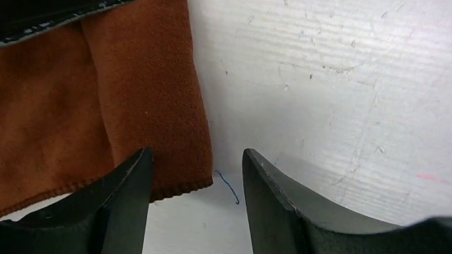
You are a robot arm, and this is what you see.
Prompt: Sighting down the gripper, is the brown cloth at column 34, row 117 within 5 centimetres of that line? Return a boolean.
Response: False

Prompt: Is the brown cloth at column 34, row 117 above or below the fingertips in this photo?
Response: Above

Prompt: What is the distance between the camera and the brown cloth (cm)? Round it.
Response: 20

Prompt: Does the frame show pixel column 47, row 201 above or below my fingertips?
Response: Below

